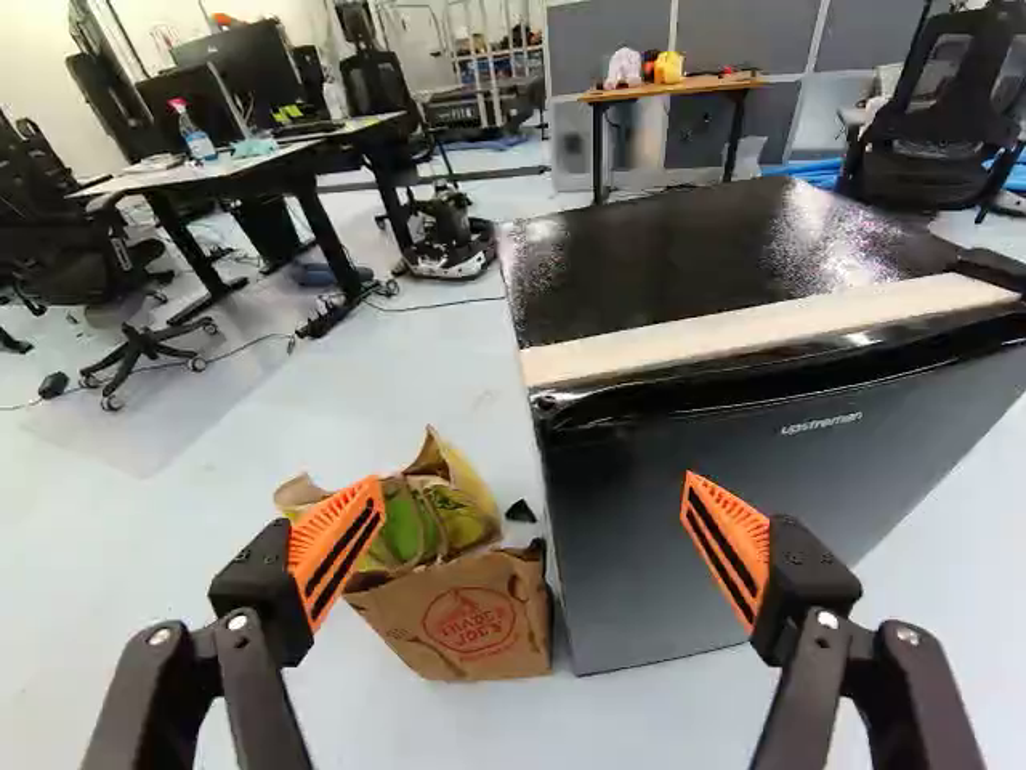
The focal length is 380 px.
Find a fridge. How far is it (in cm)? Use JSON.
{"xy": [642, 546], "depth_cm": 41.2}
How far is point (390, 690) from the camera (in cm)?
81.0
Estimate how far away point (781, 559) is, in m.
0.121
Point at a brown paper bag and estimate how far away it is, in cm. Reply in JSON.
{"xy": [473, 618], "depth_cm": 72.3}
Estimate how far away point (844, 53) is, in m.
2.173
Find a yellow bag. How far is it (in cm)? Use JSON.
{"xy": [456, 506], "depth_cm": 92.9}
